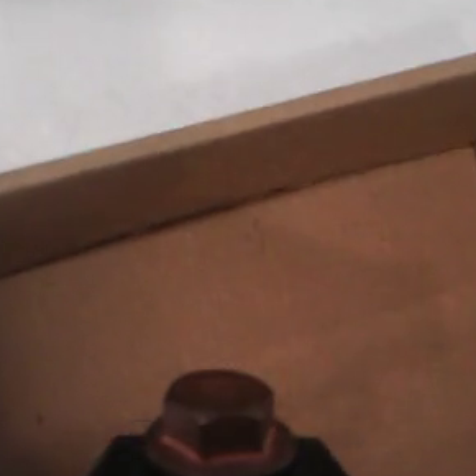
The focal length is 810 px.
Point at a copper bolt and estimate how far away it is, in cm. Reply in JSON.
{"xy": [219, 435], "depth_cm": 9.9}
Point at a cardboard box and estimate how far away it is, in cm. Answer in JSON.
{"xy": [424, 247], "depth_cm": 22.8}
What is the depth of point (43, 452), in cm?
18.9
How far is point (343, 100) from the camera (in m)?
0.176
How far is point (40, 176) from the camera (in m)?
0.158
